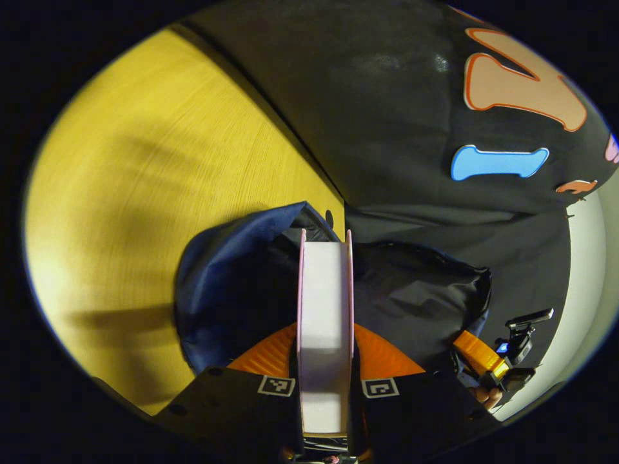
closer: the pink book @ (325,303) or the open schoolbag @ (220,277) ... pink book
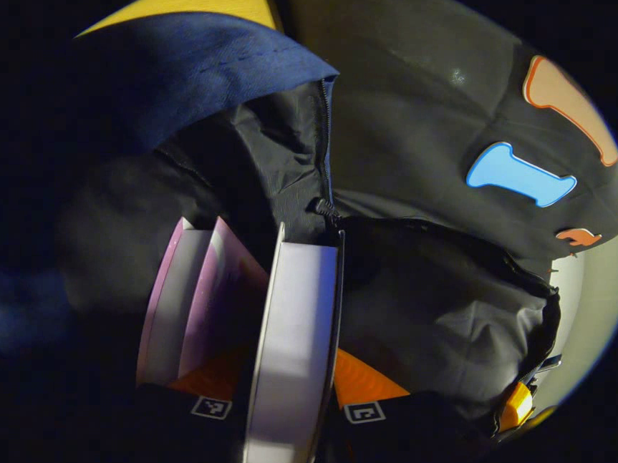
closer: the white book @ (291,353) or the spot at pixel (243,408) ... spot at pixel (243,408)
